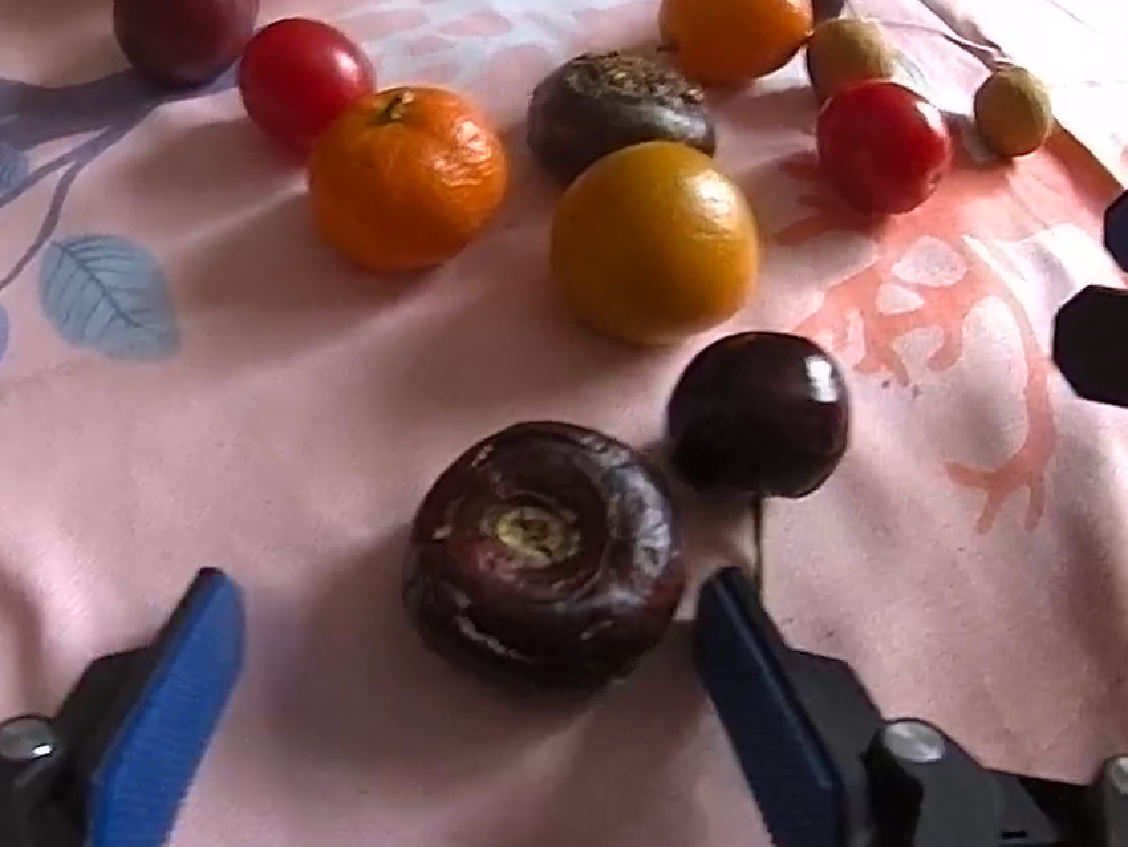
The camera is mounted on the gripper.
In terms of the image's left and right, which way does the red tomato at (881, 138) go to reach the dark chestnut at (543, 546)?
(a) left (b) right
a
Robot gripper fingers open to 60 mm: is the dark chestnut at (543, 546) narrow enough to fit between them?
(a) Yes (b) No
a
With respect to the picture, does the dark chestnut at (543, 546) head down or up to reach the red tomato at (881, 138)?
(a) down (b) up
b
